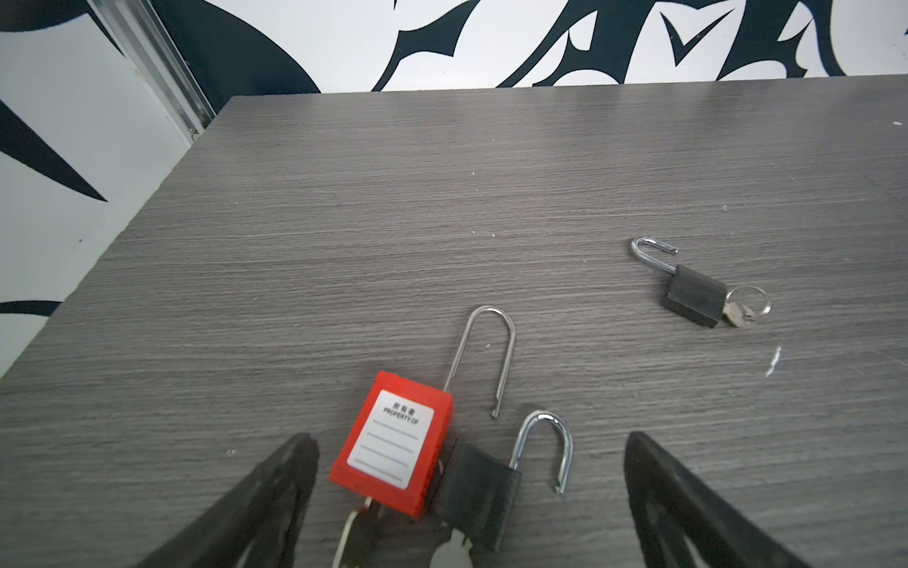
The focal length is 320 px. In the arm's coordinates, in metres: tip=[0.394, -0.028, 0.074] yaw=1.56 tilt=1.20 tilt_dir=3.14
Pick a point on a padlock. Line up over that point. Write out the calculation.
Padlock: at (474, 498)
Going straight down, the gripper lands at: (465, 491)
Error right in the picture: about 0.004 m
Error up in the picture: about -0.002 m
Picture right, in the arm's axes = (cos(yaw), sin(yaw)) = (cos(1.56), sin(1.56)) = (0.011, 1.000)
Picture up, in the arm's axes = (-sin(yaw), cos(yaw)) = (-1.000, 0.011)
Move = error right * picture right + error up * picture up = 0.004 * (0.011, 1.000) + (-0.002) * (-1.000, 0.011) = (0.002, 0.004) m
Target = tip + move = (0.394, -0.028) + (0.002, 0.004) = (0.396, -0.024) m
Distance to move = sqrt(0.002^2 + 0.004^2) = 0.004 m
Already lined up (within 0.02 m)? 0.004 < 0.02, so yes
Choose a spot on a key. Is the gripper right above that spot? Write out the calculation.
Key: at (361, 529)
Going straight down, the gripper lands at: (465, 491)
Error right in the picture: about -0.040 m
Error up in the picture: about -0.012 m
Picture right, in the arm's axes = (cos(yaw), sin(yaw)) = (cos(1.56), sin(1.56)) = (0.011, 1.000)
Picture up, in the arm's axes = (-sin(yaw), cos(yaw)) = (-1.000, 0.011)
Move = error right * picture right + error up * picture up = -0.040 * (0.011, 1.000) + (-0.012) * (-1.000, 0.011) = (0.012, -0.040) m
Target = tip + move = (0.394, -0.028) + (0.012, -0.040) = (0.406, -0.068) m
Distance to move = sqrt(0.012^2 + (-0.040)^2) = 0.042 m
Lined up (within 0.02 m)? 0.042 >= 0.02, so no
